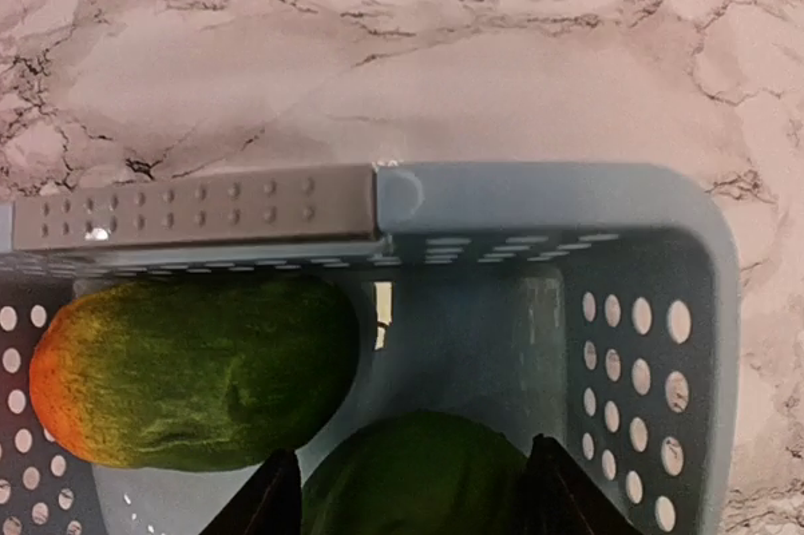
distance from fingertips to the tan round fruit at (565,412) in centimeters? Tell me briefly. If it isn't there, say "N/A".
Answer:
N/A
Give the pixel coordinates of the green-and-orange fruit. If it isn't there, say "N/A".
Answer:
(187,367)
